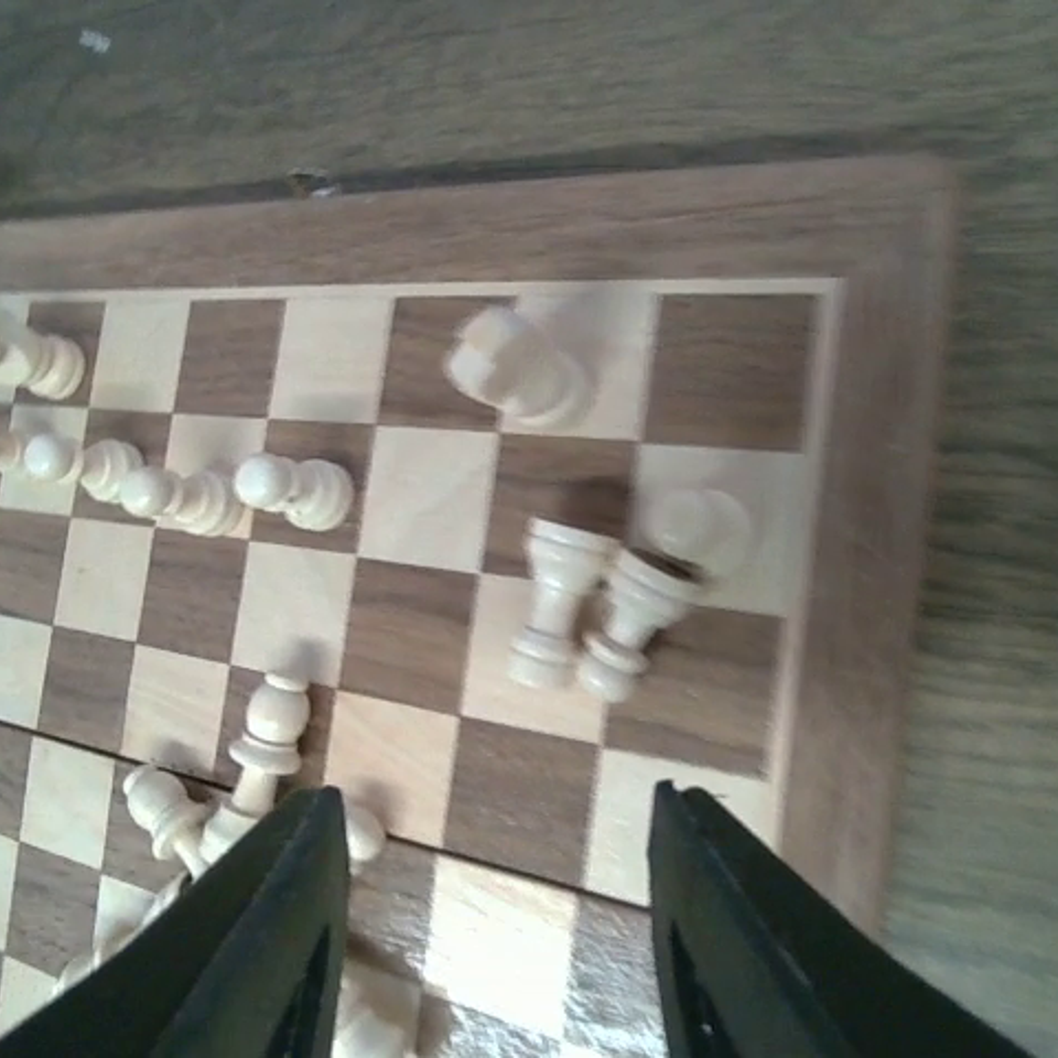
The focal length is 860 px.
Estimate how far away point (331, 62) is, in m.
0.24
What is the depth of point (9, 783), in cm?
23.1
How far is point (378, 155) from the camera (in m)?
0.23
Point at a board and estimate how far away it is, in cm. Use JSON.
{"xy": [759, 309], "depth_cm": 16.3}
